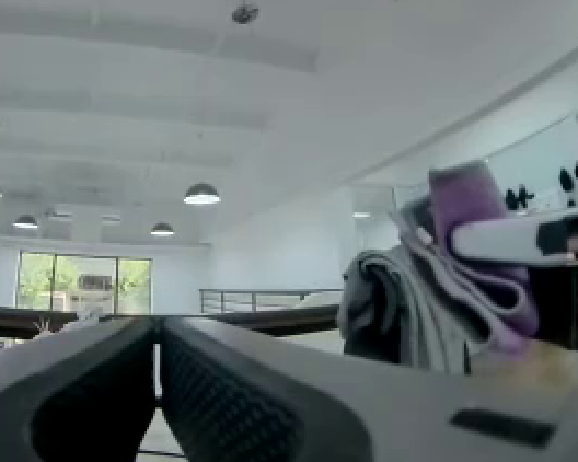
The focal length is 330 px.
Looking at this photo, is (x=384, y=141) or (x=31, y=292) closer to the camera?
(x=384, y=141)

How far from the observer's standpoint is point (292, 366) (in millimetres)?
86

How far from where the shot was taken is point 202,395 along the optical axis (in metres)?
0.093

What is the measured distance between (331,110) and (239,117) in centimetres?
129.1

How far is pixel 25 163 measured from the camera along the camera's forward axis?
3.999 metres

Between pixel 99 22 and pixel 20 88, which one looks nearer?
pixel 99 22

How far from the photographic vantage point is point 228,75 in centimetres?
356.8

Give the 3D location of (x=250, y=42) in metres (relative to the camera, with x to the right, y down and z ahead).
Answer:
(-0.296, -2.014, 3.227)

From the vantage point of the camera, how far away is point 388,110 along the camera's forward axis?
403.6 cm

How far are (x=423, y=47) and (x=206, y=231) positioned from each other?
4885 mm

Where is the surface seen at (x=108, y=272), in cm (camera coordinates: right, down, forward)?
(-325.1, 91.7, 557.8)

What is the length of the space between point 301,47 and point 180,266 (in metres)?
4.587

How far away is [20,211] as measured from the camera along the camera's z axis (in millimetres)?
4735

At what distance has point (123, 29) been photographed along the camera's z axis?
2581mm

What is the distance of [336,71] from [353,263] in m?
3.836

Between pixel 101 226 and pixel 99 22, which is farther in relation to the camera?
pixel 101 226

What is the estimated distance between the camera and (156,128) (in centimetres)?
415.5
